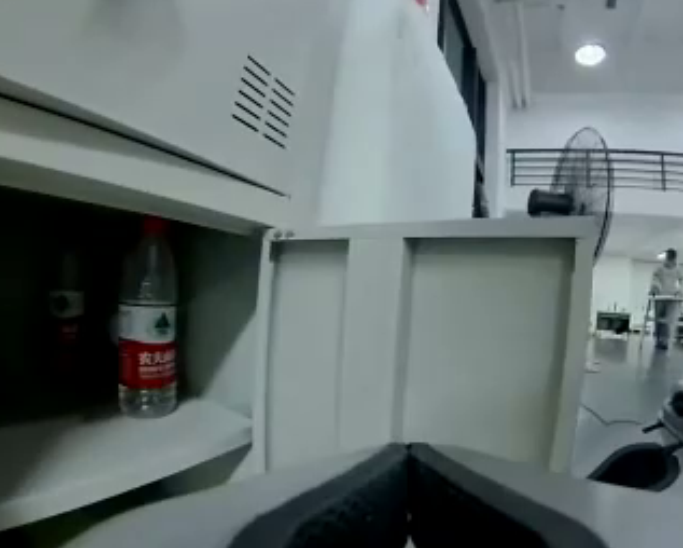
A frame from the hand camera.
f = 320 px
Q1. If I'm looking through this camera, how far away is point 636,113?
(A) 0.93 meters
(B) 4.22 meters
(C) 1.99 meters
A1. (B) 4.22 meters

Q2. If I'm looking through this camera, how far away is point 634,201?
(A) 1.97 meters
(B) 6.42 meters
(C) 4.33 meters
(D) 2.92 meters
A2. (C) 4.33 meters

Q3. If I'm looking through this camera, how far away is point 496,115?
(A) 12.70 meters
(B) 4.91 meters
(C) 7.90 meters
A3. (B) 4.91 meters

